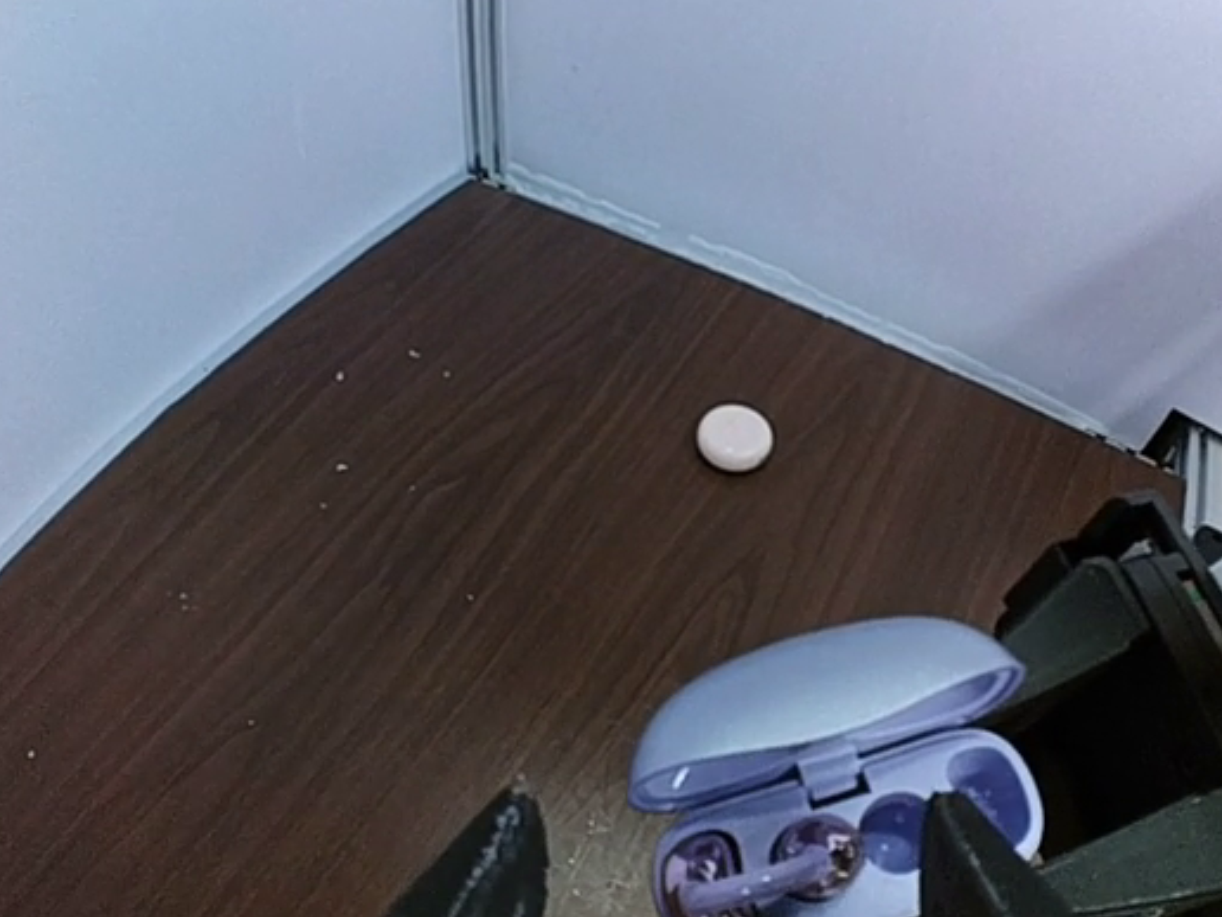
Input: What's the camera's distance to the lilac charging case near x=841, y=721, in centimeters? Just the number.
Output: 11
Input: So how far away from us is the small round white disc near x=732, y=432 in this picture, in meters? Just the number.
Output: 0.52
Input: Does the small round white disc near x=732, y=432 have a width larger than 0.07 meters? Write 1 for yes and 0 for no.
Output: 0
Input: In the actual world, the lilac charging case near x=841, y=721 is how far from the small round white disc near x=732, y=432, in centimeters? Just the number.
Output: 42
